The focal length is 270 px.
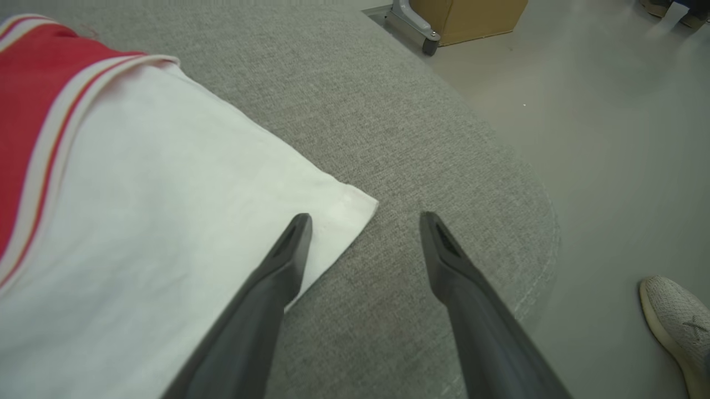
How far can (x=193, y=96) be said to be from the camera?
0.400 ft

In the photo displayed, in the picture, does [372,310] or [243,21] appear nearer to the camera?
[372,310]

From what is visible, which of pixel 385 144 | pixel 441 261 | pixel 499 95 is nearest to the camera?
pixel 441 261

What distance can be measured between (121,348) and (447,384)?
0.11 meters

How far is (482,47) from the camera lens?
3.350 ft

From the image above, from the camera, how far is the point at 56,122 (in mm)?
96

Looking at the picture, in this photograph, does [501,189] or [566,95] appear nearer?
[501,189]

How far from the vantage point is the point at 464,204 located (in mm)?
139

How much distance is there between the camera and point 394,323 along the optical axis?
105 millimetres

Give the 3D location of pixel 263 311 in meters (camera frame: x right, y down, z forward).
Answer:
(-0.023, 0.029, 0.068)

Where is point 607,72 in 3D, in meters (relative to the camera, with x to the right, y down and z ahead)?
(0.951, -0.471, 0.987)

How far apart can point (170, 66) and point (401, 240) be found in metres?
0.14

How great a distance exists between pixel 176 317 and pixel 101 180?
0.190 ft

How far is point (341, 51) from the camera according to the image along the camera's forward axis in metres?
0.18

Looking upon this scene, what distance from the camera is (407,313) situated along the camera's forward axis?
10.8cm

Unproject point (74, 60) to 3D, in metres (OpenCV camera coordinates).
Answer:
(-0.127, -0.062, 0.116)

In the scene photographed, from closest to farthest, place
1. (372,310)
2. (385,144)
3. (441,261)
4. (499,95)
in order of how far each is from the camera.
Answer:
1. (441,261)
2. (372,310)
3. (385,144)
4. (499,95)

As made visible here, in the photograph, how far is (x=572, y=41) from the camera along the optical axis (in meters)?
1.09

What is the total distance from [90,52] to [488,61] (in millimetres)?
1130

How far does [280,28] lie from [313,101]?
7.1 cm

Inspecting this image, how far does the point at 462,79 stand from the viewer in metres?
0.91

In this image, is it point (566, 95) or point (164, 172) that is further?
point (566, 95)

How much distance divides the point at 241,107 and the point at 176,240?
0.241ft
